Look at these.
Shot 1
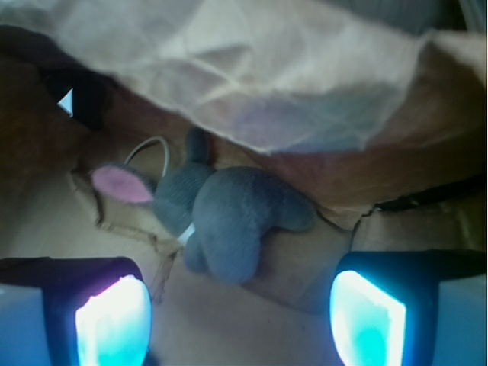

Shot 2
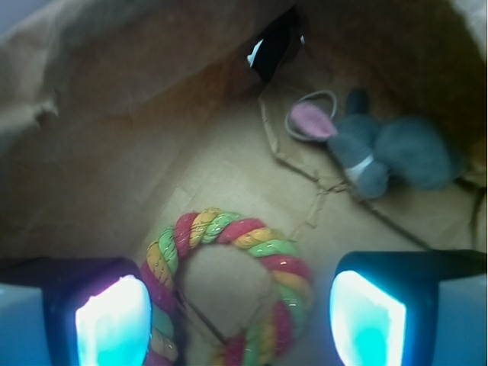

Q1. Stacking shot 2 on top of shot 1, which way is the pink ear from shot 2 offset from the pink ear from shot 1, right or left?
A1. Right

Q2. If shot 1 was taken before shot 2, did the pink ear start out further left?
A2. Yes

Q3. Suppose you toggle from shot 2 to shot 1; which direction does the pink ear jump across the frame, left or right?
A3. Left

